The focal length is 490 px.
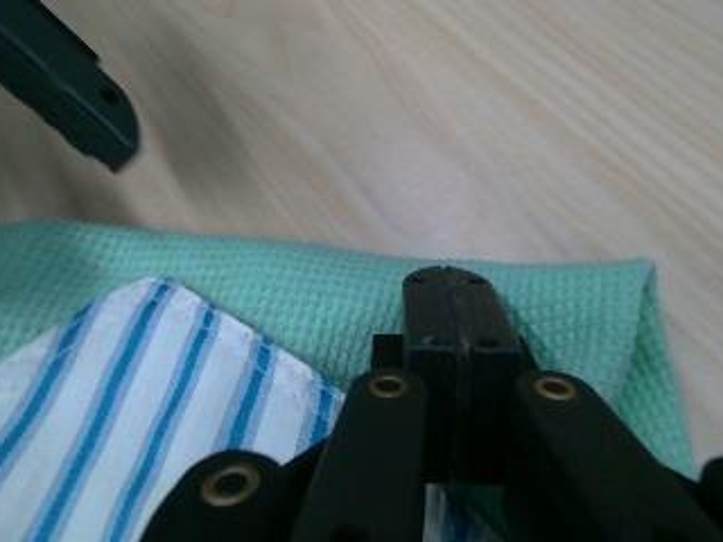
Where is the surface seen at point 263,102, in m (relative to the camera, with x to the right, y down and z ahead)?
(-0.032, -0.055, 0.161)

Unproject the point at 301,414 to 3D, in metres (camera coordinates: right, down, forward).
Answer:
(-0.011, 0.026, 0.091)

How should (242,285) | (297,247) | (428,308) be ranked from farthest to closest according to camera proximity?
(297,247) > (242,285) > (428,308)

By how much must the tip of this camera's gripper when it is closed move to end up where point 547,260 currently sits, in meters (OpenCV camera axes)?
(0.032, -0.009, 0.012)

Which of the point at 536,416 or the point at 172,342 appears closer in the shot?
the point at 536,416

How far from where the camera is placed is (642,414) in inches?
3.38

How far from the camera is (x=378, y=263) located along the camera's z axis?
0.387 ft

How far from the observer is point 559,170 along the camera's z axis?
0.135 metres

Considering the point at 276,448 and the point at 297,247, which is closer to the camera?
the point at 276,448

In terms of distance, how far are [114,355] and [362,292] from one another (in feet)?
0.165

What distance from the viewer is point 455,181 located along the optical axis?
13.8 centimetres

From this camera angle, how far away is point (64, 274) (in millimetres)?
107

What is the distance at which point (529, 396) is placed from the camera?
0.064m

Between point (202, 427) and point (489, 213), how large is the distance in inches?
3.45

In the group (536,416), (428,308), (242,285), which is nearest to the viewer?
(536,416)

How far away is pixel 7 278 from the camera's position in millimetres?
124

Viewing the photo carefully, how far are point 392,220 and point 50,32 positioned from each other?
0.085 m

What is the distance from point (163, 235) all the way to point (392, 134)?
0.232 feet

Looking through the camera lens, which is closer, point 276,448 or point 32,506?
point 276,448

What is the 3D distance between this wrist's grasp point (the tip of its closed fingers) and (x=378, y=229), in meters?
0.031

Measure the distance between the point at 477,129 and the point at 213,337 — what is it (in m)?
0.096

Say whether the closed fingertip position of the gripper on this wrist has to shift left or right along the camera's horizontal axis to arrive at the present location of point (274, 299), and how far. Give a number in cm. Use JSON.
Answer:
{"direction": "left", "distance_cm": 3.3}

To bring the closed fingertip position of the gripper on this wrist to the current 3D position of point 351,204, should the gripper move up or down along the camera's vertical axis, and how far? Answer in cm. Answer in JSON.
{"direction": "up", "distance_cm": 2.5}

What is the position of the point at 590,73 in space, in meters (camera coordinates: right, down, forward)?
(0.072, -0.062, 0.148)

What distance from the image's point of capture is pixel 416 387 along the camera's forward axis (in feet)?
0.218

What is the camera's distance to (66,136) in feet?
0.391

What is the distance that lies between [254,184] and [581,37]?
0.115 metres
